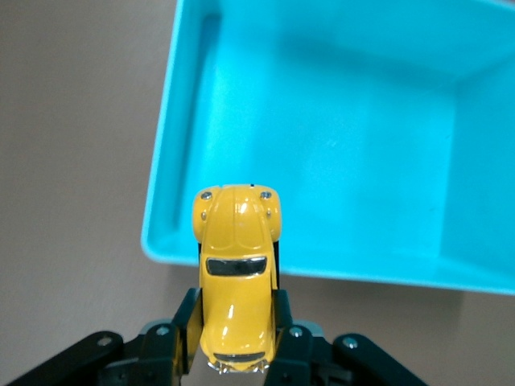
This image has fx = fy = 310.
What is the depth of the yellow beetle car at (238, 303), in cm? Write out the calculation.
True span ≈ 9.2 cm
Opposite edges: (235, 185), (241, 371)
Span in pixels = sqrt((241 - 235)^2 + (371 - 185)^2) = 186 px
Depth = focal length * true span / span in pixels = 310 * 9.2 / 186 = 15.3 cm
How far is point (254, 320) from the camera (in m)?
0.148
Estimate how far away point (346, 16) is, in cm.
29.2
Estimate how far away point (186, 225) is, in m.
0.298
